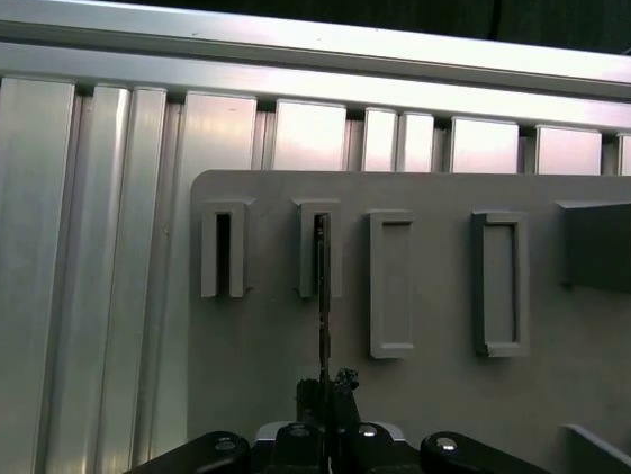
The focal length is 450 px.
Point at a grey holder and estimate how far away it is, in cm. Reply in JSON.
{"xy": [609, 237], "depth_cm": 16.7}
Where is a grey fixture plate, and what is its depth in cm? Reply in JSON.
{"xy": [584, 373], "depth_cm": 19.1}
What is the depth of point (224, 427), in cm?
18.2
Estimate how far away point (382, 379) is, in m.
0.19
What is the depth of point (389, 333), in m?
0.18
